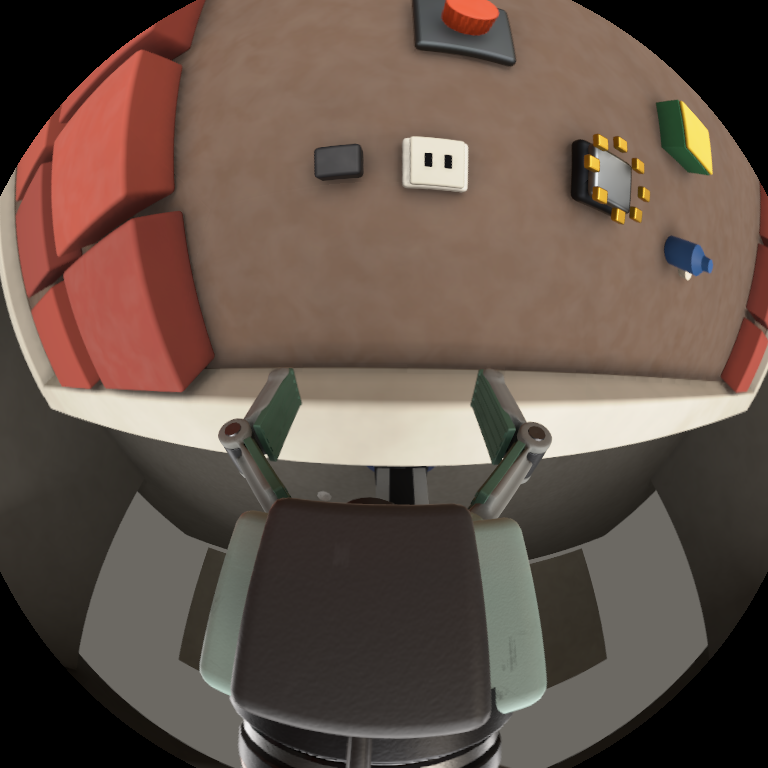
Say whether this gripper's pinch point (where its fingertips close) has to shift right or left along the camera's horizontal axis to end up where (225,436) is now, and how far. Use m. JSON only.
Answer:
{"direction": "left", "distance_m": 0.064}

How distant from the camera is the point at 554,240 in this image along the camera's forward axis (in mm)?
241

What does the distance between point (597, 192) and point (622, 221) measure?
0.166ft

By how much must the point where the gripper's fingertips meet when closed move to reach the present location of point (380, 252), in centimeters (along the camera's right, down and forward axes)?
(-0.5, -15.3, 13.4)

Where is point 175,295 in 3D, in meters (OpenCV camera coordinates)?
(-0.272, -0.115, 0.244)

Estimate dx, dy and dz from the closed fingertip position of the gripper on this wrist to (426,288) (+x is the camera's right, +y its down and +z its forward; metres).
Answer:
(0.051, -0.117, 0.158)

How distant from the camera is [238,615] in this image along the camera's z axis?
1.21 inches

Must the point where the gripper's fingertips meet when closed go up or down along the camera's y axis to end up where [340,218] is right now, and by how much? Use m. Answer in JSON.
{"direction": "up", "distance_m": 0.188}

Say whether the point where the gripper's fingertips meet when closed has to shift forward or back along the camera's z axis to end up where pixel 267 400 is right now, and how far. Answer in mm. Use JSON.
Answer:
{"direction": "back", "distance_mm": 29}

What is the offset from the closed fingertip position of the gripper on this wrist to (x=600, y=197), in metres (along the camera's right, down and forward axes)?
(0.233, -0.202, 0.017)

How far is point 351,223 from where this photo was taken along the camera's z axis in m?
0.250

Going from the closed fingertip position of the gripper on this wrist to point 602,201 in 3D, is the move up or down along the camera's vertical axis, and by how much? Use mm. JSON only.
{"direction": "up", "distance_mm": 200}

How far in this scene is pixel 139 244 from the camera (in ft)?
0.535

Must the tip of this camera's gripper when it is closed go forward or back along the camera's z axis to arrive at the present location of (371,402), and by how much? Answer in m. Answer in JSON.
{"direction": "forward", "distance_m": 0.158}

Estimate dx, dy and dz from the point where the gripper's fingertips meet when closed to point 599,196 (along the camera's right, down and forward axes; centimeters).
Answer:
(23.1, -20.3, 1.6)

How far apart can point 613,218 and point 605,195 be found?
0.105 feet

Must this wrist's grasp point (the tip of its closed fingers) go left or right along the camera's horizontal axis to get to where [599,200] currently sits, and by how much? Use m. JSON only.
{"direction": "right", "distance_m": 0.232}

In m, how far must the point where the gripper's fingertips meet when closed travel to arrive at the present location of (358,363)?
0.228

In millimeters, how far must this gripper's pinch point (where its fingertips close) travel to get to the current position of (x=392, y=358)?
221
